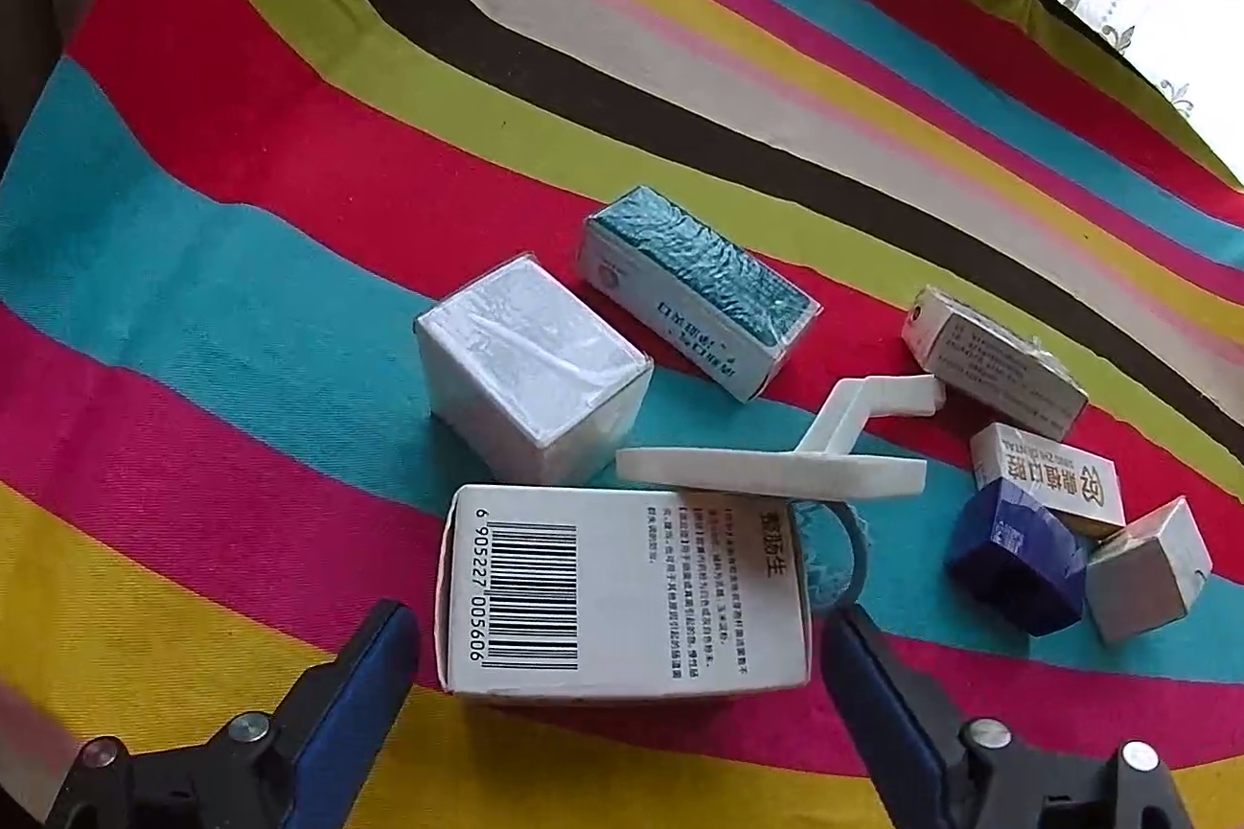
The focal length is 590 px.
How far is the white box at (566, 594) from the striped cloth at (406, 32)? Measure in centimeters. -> roughly 22.9 centimeters
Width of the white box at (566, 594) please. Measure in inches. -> Something like 1.5 inches.
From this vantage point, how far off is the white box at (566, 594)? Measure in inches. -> It's about 4.0 inches away.
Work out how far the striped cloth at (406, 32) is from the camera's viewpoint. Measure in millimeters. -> About 189 millimeters from the camera.
